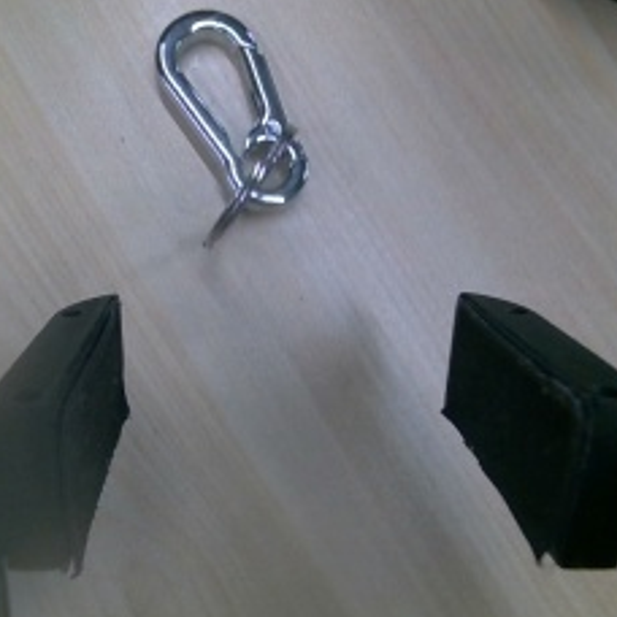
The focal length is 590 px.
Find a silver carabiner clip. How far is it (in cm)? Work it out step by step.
Pixel: (271, 150)
Endpoints: (203, 12), (258, 207)
Size in pixels = √((258 − 203)² + (207 − 12)²) = 203 px
Real size ≈ 4.7 cm
Depth = focal length × real size ÷ size in pixels = 590 × 4.7 ÷ 203 = 13.7 cm
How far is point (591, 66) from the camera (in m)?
0.138
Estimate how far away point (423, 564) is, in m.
0.132
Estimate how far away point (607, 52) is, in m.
0.138
